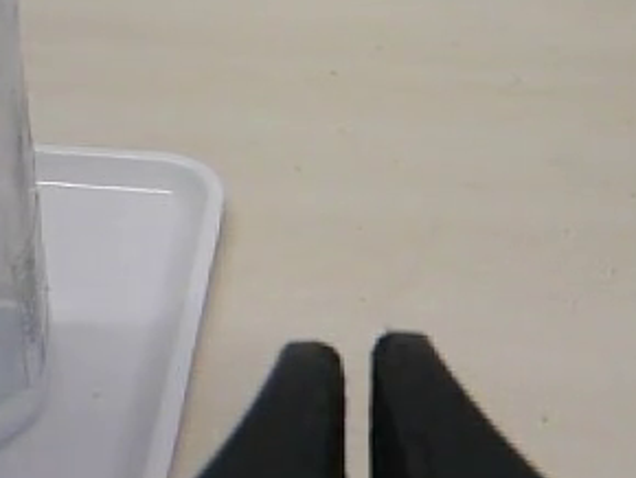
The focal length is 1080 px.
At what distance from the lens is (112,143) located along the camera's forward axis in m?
0.49

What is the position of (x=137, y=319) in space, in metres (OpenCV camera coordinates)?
(-0.066, 0.029, 0.399)

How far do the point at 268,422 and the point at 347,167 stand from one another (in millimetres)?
391

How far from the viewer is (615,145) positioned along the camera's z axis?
0.51m

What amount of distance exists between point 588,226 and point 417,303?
3.66 inches

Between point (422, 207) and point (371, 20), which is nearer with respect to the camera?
point (422, 207)

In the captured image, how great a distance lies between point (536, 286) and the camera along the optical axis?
425 millimetres

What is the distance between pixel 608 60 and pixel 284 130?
0.19m

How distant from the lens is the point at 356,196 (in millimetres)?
466

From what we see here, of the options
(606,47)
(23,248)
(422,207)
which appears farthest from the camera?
(606,47)

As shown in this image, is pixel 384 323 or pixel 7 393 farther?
pixel 384 323

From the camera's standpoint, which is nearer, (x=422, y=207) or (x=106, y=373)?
(x=106, y=373)

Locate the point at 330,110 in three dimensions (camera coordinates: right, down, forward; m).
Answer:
(0.006, -0.062, 0.521)

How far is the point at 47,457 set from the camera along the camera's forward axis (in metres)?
0.35

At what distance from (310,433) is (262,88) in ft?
1.48

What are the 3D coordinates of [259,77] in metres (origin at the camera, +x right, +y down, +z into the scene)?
(-0.029, -0.082, 0.543)

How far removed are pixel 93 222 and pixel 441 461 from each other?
367 mm

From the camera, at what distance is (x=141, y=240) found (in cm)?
43.3

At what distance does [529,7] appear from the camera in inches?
24.45

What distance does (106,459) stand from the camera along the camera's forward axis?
1.145ft

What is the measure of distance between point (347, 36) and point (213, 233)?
197 mm

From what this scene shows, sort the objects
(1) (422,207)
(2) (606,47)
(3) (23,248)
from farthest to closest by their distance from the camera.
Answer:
(2) (606,47) → (1) (422,207) → (3) (23,248)

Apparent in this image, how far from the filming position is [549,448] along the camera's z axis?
1.184 feet
